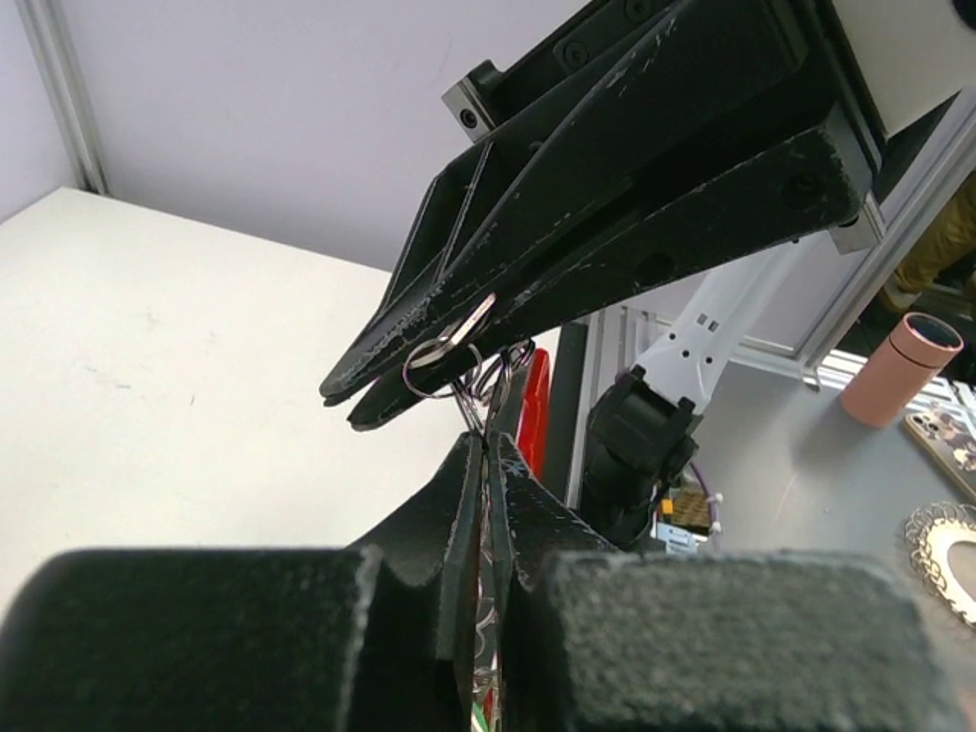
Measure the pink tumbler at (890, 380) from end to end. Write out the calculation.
Actual size ≈ 14.3 cm
Endpoints: (857, 419), (942, 321)
Size in the image = √((942 - 857)² + (419 - 321)²) = 130 px
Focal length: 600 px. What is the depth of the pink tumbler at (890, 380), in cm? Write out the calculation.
Distance from the camera = focal length × actual size / size in the image = 600 × 14.3 / 130 = 66.0 cm
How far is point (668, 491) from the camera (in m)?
0.605
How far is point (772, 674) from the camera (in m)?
0.030
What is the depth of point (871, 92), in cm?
11.7
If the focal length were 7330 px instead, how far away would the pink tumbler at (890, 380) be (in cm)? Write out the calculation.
Distance from the camera = focal length × actual size / size in the image = 7330 × 14.3 / 130 = 806.3 cm
